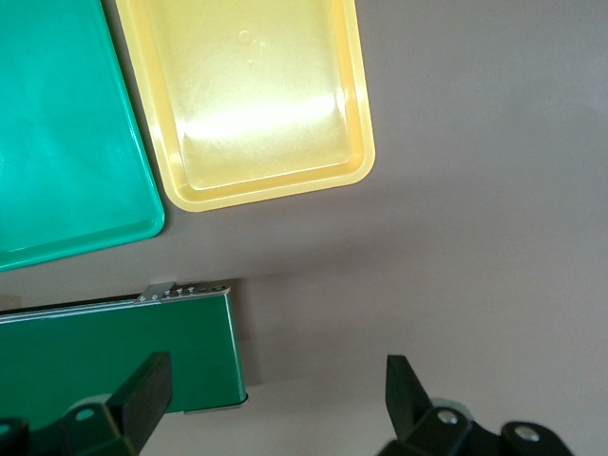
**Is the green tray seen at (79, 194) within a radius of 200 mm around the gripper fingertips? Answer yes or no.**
No

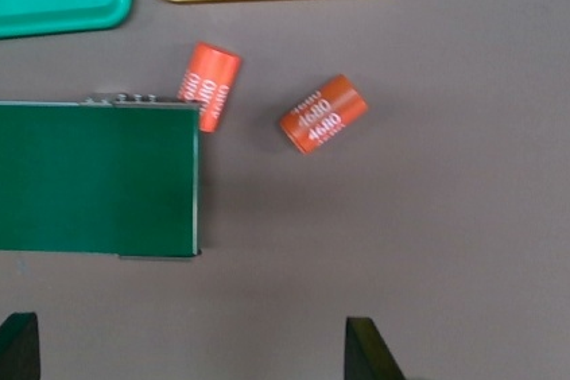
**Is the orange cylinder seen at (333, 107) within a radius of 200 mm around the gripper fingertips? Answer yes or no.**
No

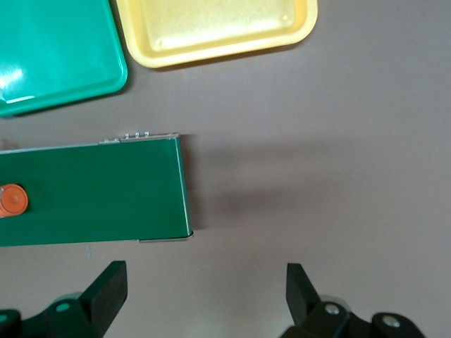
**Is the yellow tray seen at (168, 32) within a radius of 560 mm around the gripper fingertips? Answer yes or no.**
Yes

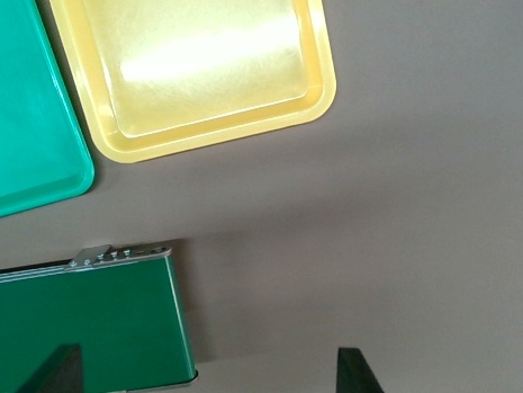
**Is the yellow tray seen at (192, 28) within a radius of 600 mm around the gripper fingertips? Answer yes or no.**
Yes

